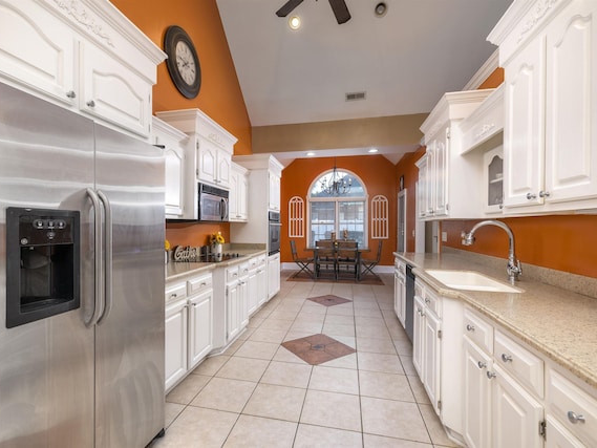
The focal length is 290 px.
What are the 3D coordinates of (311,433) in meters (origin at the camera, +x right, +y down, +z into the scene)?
(0.07, 1.30, 1.78)

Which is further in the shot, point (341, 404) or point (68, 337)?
point (341, 404)

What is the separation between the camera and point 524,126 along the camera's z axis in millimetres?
1537

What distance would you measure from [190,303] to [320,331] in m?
1.81

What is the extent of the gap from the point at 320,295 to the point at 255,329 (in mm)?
2009

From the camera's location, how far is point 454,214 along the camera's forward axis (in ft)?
8.99

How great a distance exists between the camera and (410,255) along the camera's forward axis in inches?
145

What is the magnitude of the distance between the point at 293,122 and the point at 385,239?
4.26 m

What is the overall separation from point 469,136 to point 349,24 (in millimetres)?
2721

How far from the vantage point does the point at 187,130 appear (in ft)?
9.15

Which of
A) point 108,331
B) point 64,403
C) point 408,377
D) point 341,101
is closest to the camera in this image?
point 64,403

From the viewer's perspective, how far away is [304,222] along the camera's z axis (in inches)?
330

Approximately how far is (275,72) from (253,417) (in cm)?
477

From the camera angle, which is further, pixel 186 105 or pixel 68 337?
pixel 186 105

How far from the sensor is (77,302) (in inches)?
44.3

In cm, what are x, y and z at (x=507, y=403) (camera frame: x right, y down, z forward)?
(85, 73, 121)

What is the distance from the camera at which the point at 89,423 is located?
118 cm

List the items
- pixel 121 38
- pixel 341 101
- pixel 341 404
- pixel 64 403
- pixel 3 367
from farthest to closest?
1. pixel 341 101
2. pixel 341 404
3. pixel 121 38
4. pixel 64 403
5. pixel 3 367

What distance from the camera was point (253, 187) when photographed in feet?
15.1

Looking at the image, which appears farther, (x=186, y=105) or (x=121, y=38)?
(x=186, y=105)

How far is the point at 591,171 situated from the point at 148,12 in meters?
3.50

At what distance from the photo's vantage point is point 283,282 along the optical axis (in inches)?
252

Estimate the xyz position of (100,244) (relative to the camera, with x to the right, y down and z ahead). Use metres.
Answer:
(-0.86, 0.09, 1.21)
